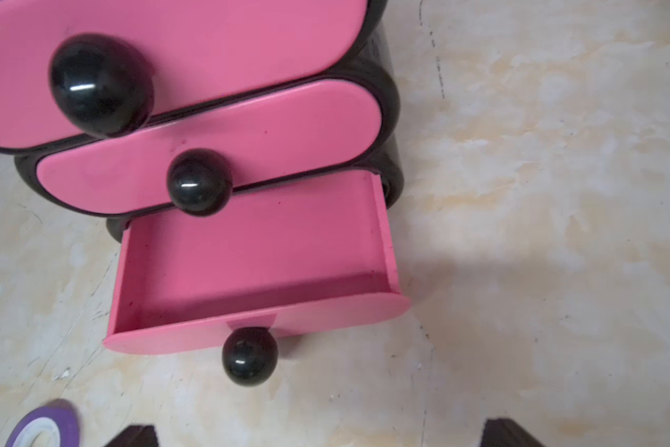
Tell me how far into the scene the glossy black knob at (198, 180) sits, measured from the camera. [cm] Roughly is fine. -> Depth: 17 centimetres.
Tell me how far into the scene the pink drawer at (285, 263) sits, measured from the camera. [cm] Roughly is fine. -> Depth: 23 centimetres.
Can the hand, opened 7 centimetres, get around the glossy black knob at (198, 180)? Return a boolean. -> true
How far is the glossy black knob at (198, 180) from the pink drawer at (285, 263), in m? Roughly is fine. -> Around 0.09 metres.
